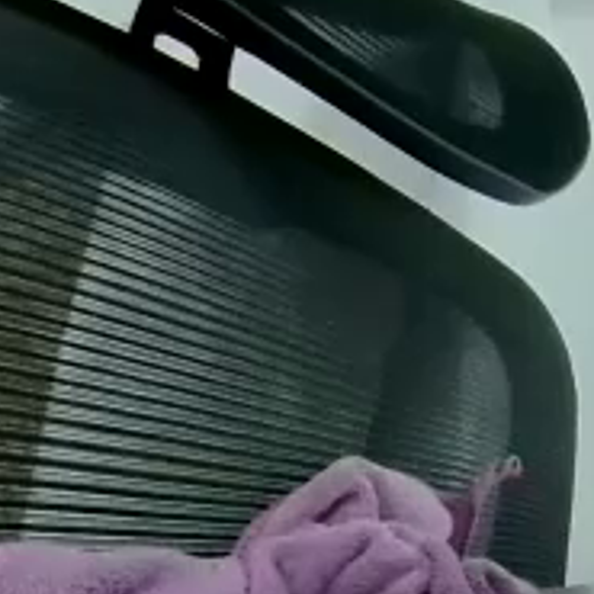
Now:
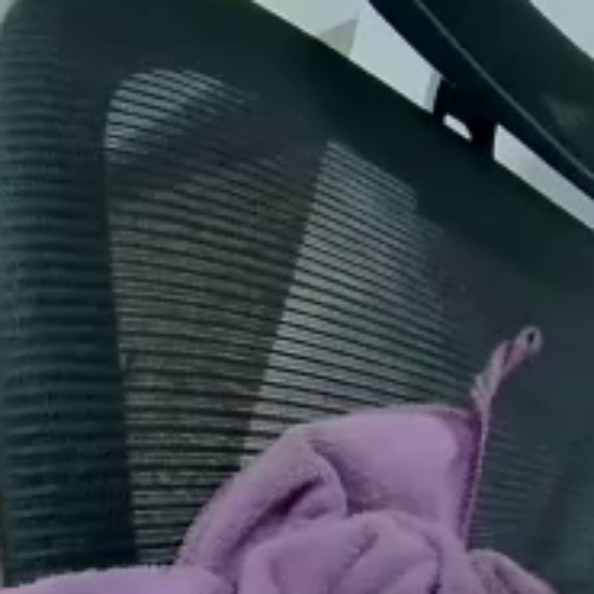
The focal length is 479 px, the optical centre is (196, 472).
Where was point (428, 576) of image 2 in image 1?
moved
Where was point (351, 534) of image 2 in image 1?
moved
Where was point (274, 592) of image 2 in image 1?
moved
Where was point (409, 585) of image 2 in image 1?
moved
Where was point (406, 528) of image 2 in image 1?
moved
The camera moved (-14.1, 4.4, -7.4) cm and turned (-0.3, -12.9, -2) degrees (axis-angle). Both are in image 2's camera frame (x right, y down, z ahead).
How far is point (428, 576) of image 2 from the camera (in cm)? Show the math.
Match in image 1: it moved, so can't triangulate
Estimated depth ≈ 11.2 cm
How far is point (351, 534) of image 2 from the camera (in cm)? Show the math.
Match in image 1: it moved, so can't triangulate
Estimated depth ≈ 11.4 cm
